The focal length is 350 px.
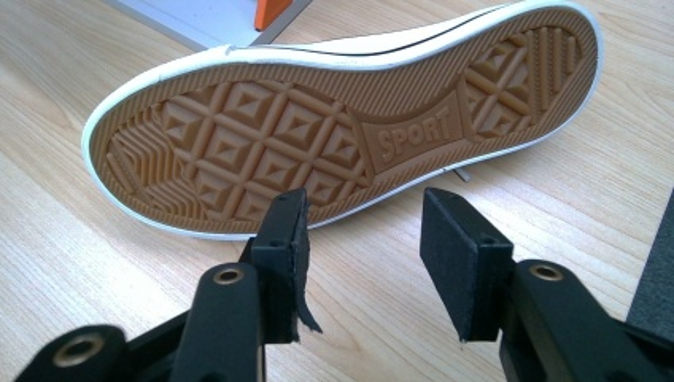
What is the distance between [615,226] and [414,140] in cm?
12.5

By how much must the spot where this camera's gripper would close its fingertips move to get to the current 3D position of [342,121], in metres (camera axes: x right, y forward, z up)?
(-0.006, 0.044, 0.038)

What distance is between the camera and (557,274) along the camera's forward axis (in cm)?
6.8

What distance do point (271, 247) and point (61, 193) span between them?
0.207m

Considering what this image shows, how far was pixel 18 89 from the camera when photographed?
245 millimetres

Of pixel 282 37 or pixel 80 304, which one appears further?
pixel 282 37

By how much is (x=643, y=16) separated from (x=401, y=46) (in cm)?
22.0

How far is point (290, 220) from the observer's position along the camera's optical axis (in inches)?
3.31

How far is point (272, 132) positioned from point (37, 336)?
0.162 m

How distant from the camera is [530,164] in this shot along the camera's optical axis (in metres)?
0.204

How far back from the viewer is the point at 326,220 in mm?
176

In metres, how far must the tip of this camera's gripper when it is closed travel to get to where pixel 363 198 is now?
0.061

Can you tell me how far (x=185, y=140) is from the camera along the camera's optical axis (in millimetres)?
154

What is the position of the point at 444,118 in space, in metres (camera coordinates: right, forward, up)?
(0.052, 0.166, 0.035)

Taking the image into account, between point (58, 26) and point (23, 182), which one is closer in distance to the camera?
point (23, 182)

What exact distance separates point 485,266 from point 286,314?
4.3cm

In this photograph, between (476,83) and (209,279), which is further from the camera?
(476,83)

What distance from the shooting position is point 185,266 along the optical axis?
0.188m

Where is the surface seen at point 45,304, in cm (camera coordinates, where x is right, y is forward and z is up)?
(-15.5, 18.3, -6.1)

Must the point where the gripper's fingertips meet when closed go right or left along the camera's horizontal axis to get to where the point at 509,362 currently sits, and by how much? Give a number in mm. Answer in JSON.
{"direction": "right", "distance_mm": 25}

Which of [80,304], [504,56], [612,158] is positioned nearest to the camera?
[504,56]

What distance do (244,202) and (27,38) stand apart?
0.818 feet

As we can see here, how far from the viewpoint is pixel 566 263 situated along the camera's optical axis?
18.0cm

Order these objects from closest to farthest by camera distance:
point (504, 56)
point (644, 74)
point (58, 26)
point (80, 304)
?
point (504, 56), point (80, 304), point (644, 74), point (58, 26)

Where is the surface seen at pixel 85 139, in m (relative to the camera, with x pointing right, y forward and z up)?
(-0.115, 0.156, 0.023)

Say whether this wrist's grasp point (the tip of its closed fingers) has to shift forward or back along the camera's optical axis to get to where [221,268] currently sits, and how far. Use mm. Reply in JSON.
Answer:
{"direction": "back", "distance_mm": 41}

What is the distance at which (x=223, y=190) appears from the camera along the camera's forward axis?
0.537ft
